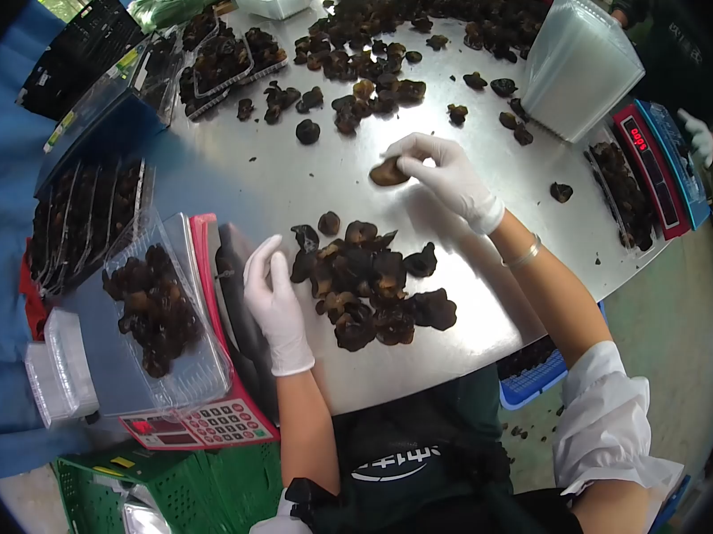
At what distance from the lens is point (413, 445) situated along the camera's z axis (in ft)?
1.049

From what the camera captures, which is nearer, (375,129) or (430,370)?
(430,370)

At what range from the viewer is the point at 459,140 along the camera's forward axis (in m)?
0.371

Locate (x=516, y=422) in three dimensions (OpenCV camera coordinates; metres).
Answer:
(0.802, 0.769, 1.027)

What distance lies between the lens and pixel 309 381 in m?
0.300

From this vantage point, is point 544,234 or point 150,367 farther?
point 544,234

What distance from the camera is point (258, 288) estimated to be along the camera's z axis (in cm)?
29.4

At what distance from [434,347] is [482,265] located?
123mm

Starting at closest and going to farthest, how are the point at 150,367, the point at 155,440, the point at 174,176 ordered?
the point at 150,367, the point at 155,440, the point at 174,176

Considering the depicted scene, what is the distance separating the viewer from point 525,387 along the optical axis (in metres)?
0.832

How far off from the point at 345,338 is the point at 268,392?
0.145m

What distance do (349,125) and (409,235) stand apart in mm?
192

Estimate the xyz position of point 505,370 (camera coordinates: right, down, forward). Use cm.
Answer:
(63.6, 43.6, 97.9)

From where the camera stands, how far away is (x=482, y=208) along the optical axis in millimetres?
259

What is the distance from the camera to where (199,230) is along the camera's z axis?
0.309 m

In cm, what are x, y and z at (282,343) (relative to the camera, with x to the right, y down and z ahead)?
(-8.1, 8.4, 28.7)

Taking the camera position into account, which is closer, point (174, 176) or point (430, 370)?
point (430, 370)

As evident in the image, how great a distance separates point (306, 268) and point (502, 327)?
27.2 cm

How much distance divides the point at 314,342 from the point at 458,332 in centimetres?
19.3

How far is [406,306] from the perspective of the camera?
325mm

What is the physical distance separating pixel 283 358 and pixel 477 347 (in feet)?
0.792

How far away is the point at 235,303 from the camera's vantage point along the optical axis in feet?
1.205

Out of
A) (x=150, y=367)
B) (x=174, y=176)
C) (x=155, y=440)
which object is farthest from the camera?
(x=174, y=176)
